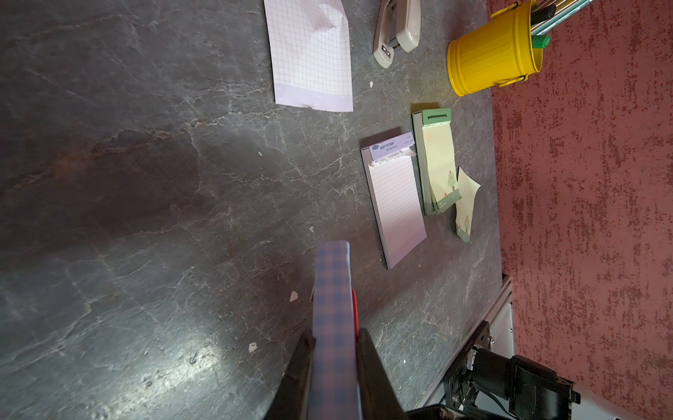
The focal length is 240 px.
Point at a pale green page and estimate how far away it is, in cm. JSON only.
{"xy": [468, 187], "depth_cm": 46.9}
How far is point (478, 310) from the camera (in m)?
0.510
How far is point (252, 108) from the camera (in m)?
0.192
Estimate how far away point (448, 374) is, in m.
0.408
